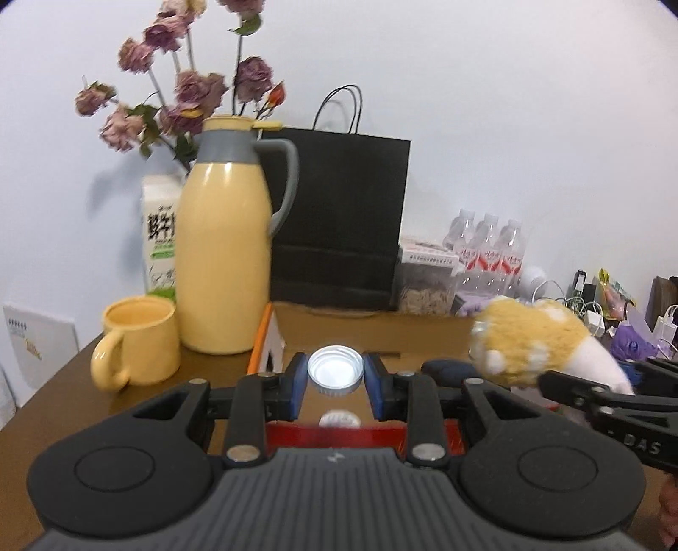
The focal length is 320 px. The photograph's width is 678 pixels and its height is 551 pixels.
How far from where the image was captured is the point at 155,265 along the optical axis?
0.455m

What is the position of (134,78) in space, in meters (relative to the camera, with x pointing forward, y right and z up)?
(0.501, -0.465, 0.470)

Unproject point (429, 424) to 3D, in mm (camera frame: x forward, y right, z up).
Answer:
(71, 23, -35)

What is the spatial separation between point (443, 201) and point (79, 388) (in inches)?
27.83

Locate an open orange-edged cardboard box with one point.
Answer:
[271,339]

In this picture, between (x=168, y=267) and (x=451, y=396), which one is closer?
(x=451, y=396)

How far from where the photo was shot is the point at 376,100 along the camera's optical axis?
55.9 cm

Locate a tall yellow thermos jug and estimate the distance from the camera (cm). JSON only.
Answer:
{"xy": [225, 254], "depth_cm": 37.3}

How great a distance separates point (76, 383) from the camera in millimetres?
273

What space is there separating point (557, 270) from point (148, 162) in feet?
3.364

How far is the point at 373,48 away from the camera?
1.709ft

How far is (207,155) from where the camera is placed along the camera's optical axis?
1.167 feet

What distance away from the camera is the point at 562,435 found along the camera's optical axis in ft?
0.179

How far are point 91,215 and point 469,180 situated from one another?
0.889 m

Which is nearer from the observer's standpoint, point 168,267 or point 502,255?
point 168,267

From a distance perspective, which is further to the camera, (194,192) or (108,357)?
(194,192)

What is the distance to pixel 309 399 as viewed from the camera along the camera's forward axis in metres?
0.343

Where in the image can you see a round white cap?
(336,372)

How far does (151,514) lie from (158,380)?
0.345 metres

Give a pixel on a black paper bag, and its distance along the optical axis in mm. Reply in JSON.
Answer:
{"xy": [339, 221], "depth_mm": 524}

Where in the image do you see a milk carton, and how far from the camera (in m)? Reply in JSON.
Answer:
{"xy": [160, 237], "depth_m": 0.447}

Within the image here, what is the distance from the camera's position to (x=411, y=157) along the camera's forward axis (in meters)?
0.597

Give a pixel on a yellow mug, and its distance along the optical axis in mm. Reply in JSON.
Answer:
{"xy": [138, 341], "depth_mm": 294}
